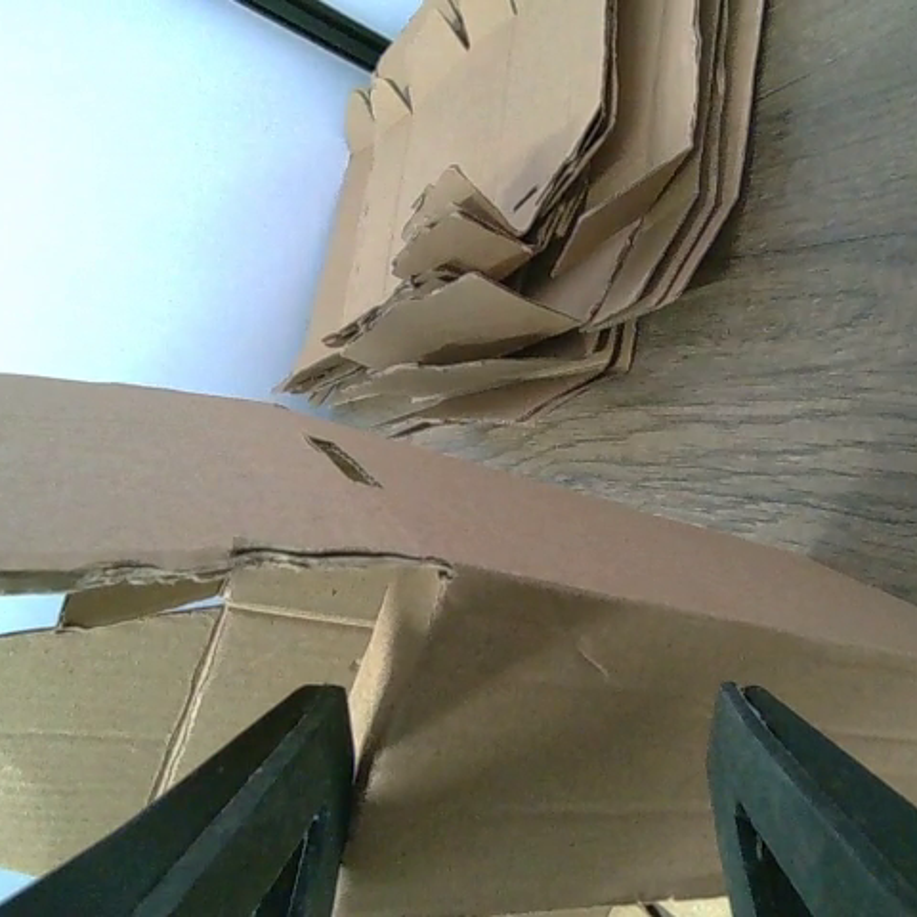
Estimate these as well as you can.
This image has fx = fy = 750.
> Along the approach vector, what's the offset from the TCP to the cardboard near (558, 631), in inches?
0.4
